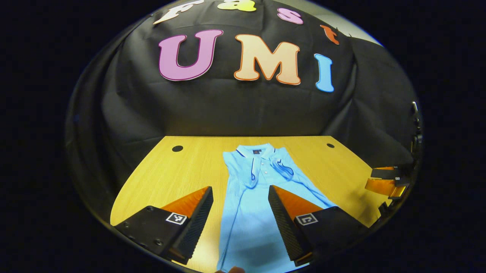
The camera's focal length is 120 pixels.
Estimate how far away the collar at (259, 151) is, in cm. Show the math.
Physical span: about 16.9 cm
Edge pixels: (236, 151), (275, 151)
Apparent span = 275 - 236 = 39 px
Depth = focal length * physical span / apparent span = 120 * 16.9 / 39 = 52.0 cm
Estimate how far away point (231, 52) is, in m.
0.385
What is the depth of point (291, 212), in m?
0.079
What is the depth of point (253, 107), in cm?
55.4
